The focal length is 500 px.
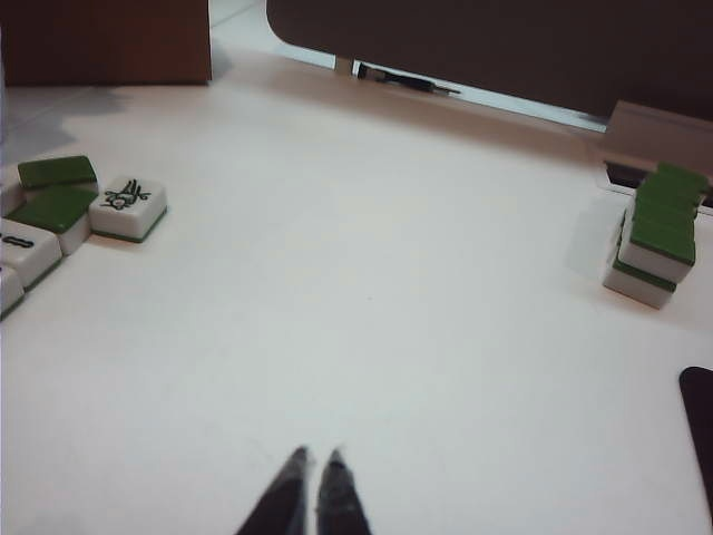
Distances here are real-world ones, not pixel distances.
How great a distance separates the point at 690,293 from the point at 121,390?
0.396 metres

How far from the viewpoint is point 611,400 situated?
0.292m

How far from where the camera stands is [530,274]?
375mm

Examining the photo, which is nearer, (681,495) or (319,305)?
(681,495)

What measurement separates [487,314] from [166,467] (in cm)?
20.8

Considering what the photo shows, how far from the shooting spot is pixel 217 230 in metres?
0.357

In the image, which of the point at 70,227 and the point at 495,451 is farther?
the point at 70,227

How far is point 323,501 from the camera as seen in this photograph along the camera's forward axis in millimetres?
221

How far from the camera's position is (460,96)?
0.650m

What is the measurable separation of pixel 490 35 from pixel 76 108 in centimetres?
43.4

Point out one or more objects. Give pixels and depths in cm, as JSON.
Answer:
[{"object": "bare white table", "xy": [368, 302], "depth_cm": 32.3}]

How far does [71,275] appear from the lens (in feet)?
0.986

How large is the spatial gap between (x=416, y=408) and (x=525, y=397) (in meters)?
0.065

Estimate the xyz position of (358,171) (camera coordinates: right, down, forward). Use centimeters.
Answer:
(-0.7, -8.8, 45.7)

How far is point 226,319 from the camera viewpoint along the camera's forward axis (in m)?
0.293

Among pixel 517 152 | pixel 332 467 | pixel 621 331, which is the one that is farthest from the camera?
pixel 517 152

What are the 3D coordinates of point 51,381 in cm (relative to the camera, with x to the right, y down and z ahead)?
(-15.1, 5.4, 24.5)

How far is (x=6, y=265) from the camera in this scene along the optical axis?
271 mm
